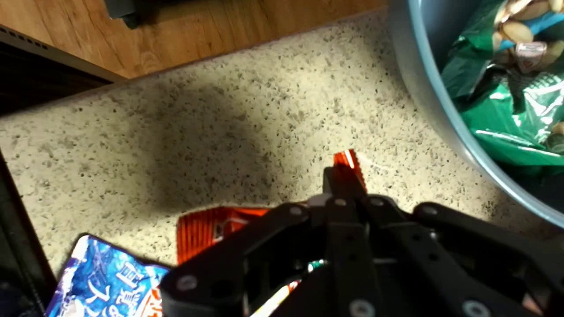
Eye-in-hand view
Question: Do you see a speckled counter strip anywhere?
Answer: yep

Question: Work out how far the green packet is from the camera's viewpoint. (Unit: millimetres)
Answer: 187

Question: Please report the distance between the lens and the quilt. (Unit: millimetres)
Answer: quilt not visible

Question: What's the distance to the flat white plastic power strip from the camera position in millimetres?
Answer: no flat white plastic power strip in view

